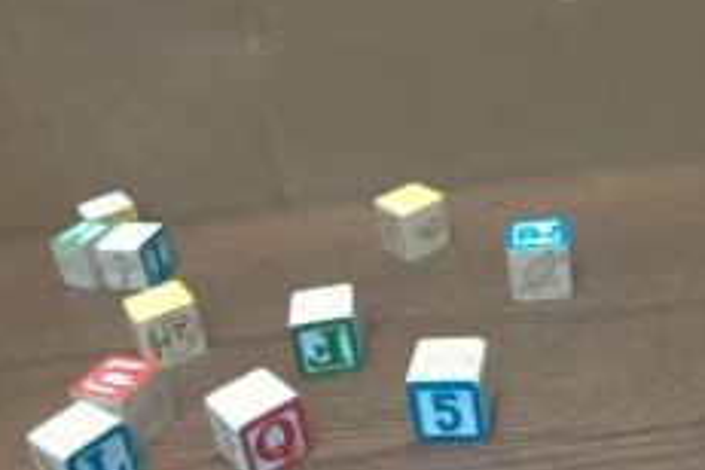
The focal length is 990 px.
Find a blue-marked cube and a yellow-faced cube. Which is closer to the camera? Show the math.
Blue-marked cube: at (453, 392), depth ≈ 39.4 cm
Yellow-faced cube: at (160, 309), depth ≈ 48.8 cm
Compare the depths: 39.4 < 48.8
Closer: blue-marked cube
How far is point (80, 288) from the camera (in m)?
0.60
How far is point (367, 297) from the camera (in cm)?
52.7
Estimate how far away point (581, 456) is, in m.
0.38
